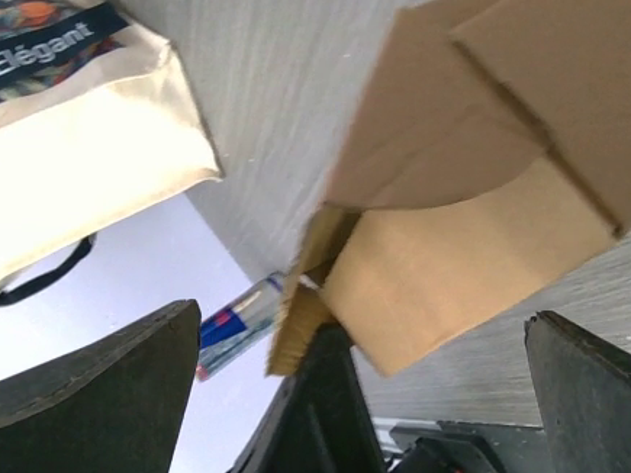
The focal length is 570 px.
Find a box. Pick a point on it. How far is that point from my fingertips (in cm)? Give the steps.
Where the fingertips would meet: pixel (361, 320), depth: about 14.9 cm
Box: pixel (541, 100), depth: about 11.3 cm
Ahead = object depth - fingertip depth = 11.3 - 14.9 = -3.6 cm
Right of the fingertips: about 3.7 cm
Down from the fingertips: about -4.8 cm
Straight-line distance = sqrt(ahead^2 + right^2 + down^2) = sqrt((-3.6)^2 + 3.7^2 + (-4.8)^2) = 7.0 cm
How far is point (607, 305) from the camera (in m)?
0.26
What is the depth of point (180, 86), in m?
0.50
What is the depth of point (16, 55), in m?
0.47
